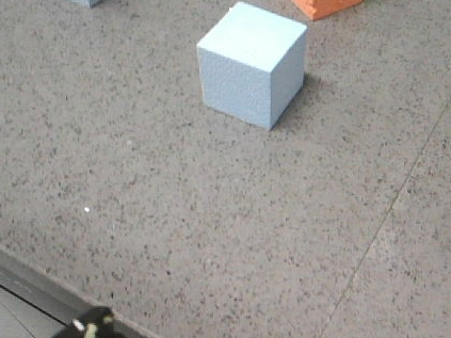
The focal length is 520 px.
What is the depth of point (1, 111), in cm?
40.2
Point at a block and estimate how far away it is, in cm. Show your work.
Pixel: (251, 57)
Opposite edges: (231, 114), (269, 11)
Apparent size = √((269 − 231)² + (114 − 11)²) = 110 px
Physical size ≈ 8.1 cm
Distance = focal length × physical size / apparent size = 520 × 8.1 / 110 = 38.3 cm
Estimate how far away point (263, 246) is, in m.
0.345
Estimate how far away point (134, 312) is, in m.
0.314
